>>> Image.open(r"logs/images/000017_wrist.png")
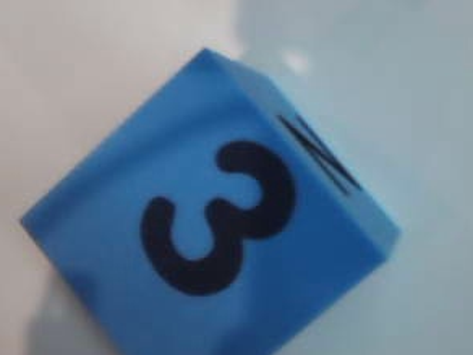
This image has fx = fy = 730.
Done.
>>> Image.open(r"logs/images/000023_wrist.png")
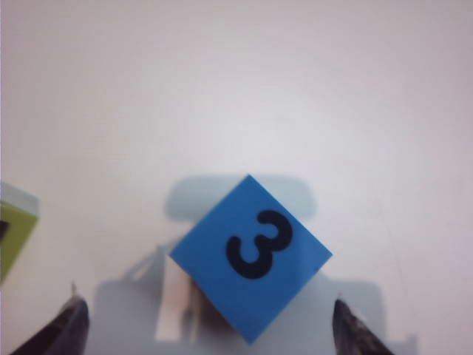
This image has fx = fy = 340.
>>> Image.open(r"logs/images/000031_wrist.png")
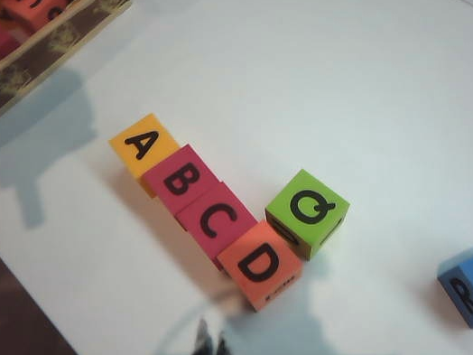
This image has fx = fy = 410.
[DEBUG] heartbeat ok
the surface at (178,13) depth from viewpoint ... 0.511 m
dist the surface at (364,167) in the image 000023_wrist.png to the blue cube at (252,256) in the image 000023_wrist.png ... 0.102 m
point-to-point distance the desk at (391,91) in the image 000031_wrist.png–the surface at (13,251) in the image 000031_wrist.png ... 0.416 m
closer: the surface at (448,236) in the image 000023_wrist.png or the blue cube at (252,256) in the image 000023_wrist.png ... The blue cube at (252,256) in the image 000023_wrist.png
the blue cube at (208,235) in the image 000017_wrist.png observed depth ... 0.134 m
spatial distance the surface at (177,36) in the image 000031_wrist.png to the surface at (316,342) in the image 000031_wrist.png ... 0.370 m
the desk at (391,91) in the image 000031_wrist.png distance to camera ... 0.434 m
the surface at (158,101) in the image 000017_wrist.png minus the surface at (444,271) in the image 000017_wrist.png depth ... -0.035 m
